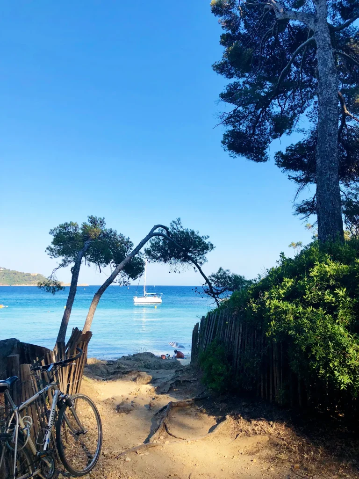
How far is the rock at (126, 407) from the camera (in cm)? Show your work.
Edge pixels: (117, 412), (132, 401)
Real span: about 33.2 cm
Span in pixels = sqrt((132 - 117)^2 + (412 - 401)^2) = 19 px
Focal length: about 330 px
Depth = focal length * real span / span in pixels = 330 * 33.2 / 19 = 576.6 cm
